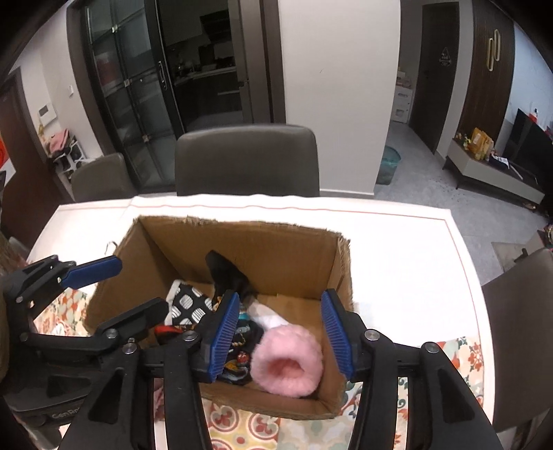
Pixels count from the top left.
[request] Camera distance of pixel (238, 364) (millimetres)?
[reply] 202
[request] Camera distance of pixel (185, 160) (millimetres)?
[reply] 484
[request] Camera distance of pixel (349, 405) (millimetres)?
[reply] 197
[request] Camera distance of pixel (147, 189) (millimetres)?
[reply] 1743
[request] Camera distance of pixel (158, 175) (millimetres)?
[reply] 1611
[request] Camera distance of pixel (203, 370) (millimetres)?
[reply] 62
[request] Would pixel (285, 248) be more than 400 millimeters from the camera in this shot? (Y/N)
[reply] N
